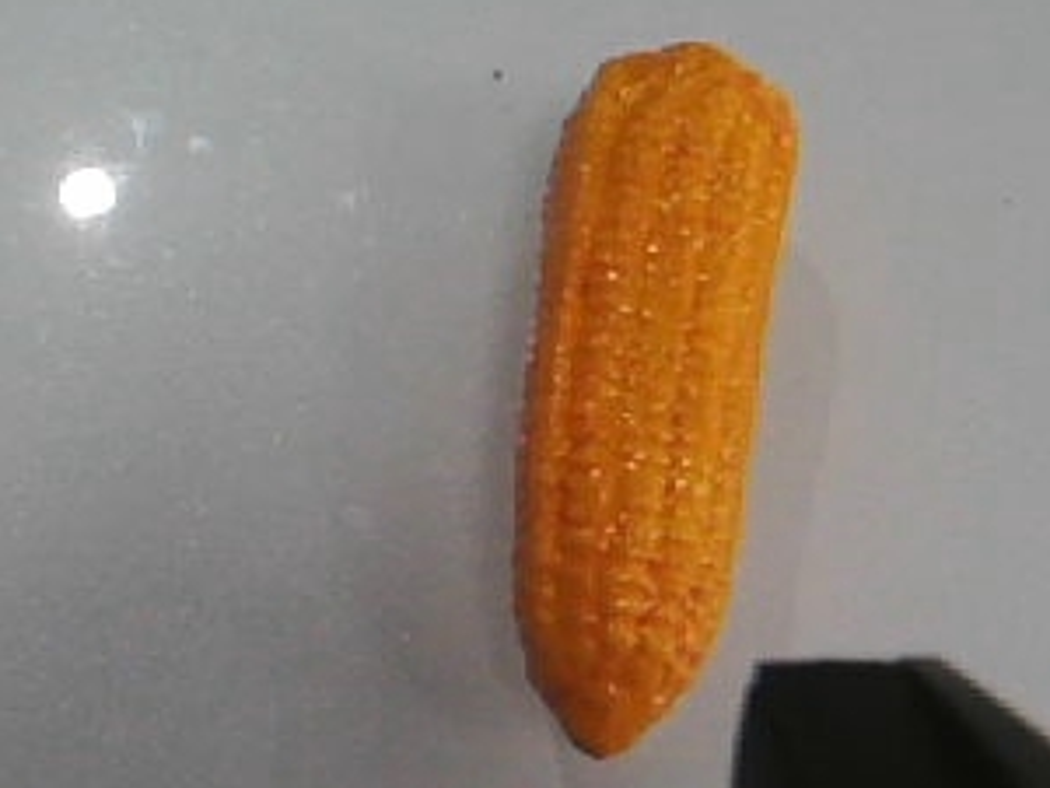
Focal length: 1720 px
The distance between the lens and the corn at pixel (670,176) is 32 cm.
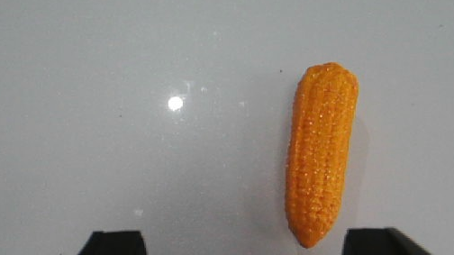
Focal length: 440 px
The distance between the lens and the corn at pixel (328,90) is 32 cm.
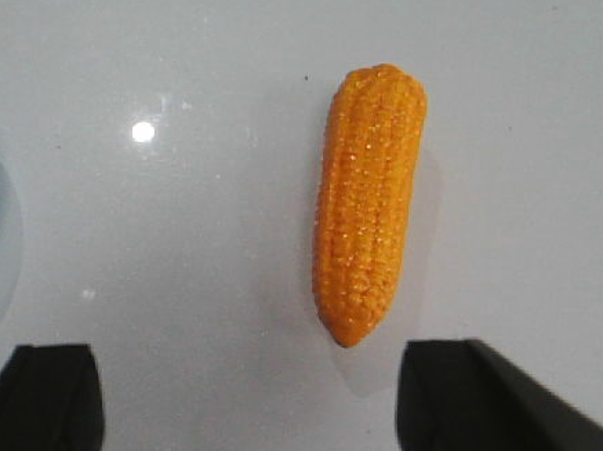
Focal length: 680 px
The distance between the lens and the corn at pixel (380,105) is 32 cm.
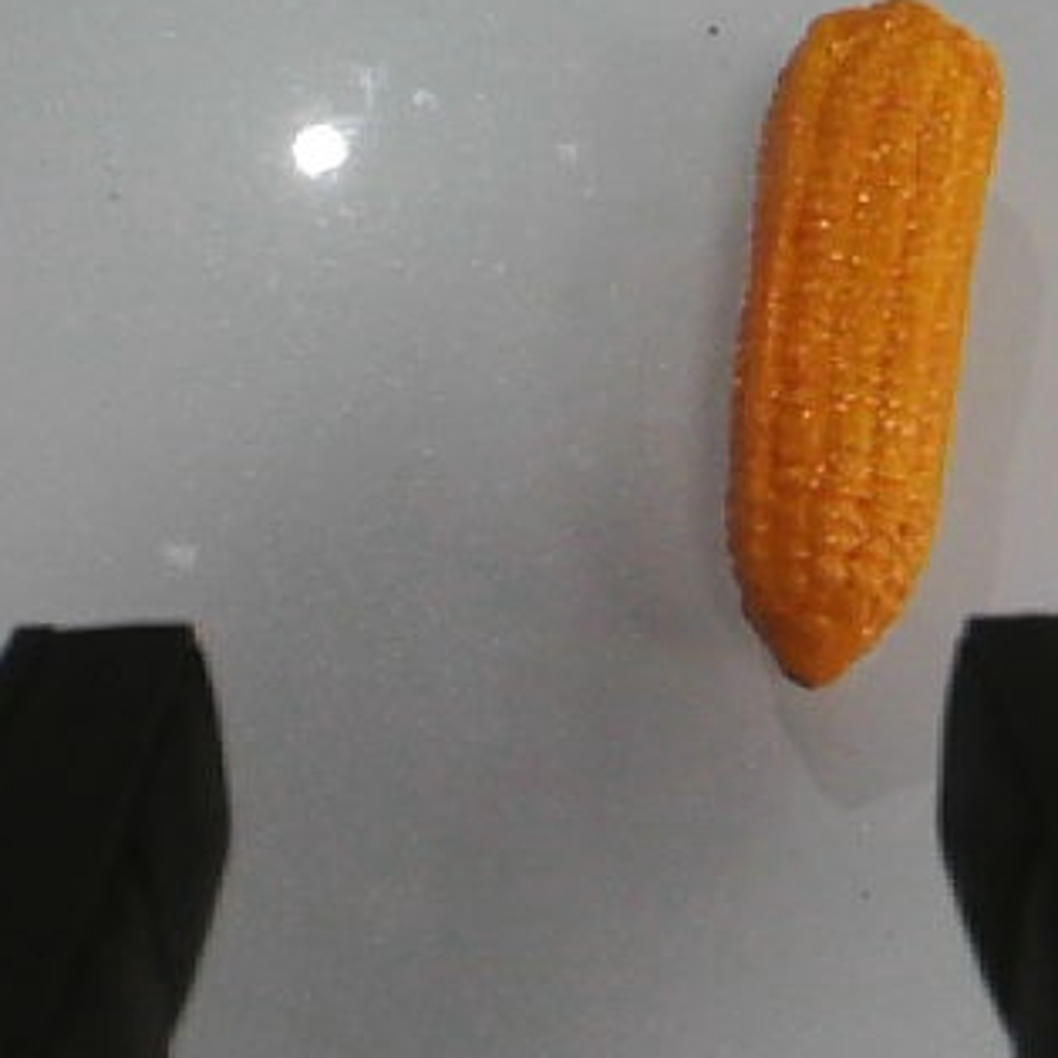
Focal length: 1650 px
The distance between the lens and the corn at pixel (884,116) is 32 cm.
